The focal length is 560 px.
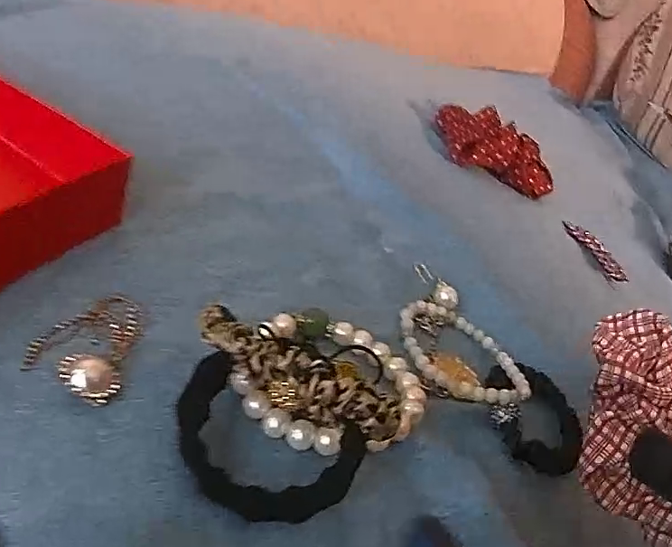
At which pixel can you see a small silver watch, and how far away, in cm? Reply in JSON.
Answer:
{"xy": [90, 372], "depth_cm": 16.1}

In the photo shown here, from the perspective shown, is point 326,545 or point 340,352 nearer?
point 326,545

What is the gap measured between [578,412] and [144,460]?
202 millimetres

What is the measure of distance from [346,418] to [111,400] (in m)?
0.08

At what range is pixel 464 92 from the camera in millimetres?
564

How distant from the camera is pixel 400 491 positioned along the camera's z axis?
0.583 feet

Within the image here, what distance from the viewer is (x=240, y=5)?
55.8cm

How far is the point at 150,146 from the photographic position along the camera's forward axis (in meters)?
0.28

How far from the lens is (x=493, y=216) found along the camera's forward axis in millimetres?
362

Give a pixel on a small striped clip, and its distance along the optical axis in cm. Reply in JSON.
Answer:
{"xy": [596, 250], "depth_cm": 38.5}

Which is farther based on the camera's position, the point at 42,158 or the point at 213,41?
the point at 213,41

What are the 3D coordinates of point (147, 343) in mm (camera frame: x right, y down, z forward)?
(-66, 24, 187)

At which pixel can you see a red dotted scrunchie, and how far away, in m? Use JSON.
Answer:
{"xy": [497, 146], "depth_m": 0.387}

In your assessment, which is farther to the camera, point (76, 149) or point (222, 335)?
point (76, 149)

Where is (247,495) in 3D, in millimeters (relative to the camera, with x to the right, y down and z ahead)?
(-25, 64, 152)

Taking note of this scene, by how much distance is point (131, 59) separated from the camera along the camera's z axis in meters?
0.36

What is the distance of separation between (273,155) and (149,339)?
0.16 meters

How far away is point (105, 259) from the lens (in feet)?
0.69

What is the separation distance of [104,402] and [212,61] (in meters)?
0.31

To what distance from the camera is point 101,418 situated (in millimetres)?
157
